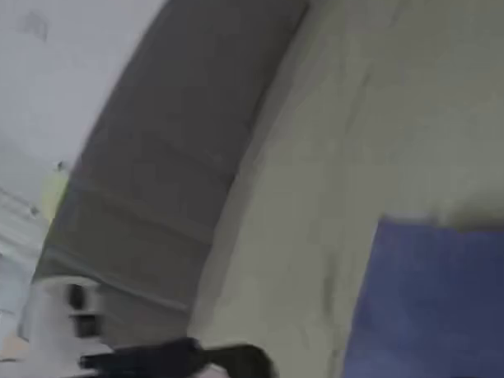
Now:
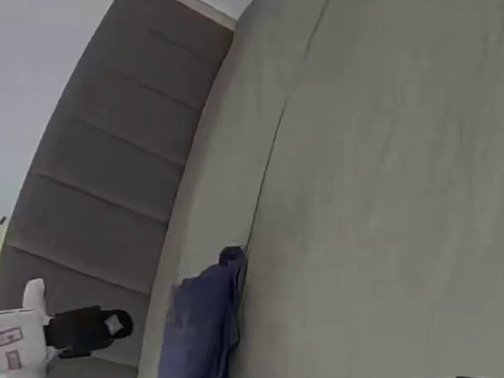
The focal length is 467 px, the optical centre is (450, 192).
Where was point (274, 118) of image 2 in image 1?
[354, 85]
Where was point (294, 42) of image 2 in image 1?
[377, 13]
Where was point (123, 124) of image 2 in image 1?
[196, 82]
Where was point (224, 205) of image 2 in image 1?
[296, 165]
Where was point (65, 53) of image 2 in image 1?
[139, 10]
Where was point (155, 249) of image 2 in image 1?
[218, 202]
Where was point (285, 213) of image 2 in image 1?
[362, 178]
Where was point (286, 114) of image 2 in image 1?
[367, 82]
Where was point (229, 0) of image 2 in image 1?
out of view
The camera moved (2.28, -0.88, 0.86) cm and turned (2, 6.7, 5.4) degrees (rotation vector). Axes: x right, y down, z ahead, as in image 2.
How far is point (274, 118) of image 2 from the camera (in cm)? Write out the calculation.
Match in image 1: (354, 85)
Lens distortion: too large to triangulate
Estimated depth ≈ 64.0 cm
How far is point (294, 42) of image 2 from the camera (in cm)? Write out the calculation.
Match in image 1: (377, 13)
Lens distortion: too large to triangulate
Estimated depth ≈ 70.8 cm
